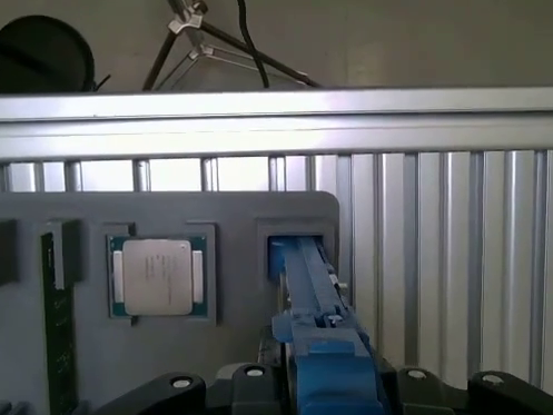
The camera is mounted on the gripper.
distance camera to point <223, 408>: 106 mm
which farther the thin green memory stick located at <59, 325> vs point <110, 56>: Point <110, 56>
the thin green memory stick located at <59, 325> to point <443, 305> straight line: 221 mm
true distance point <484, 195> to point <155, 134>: 200 mm
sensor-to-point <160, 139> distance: 254 mm
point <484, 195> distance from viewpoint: 267 mm
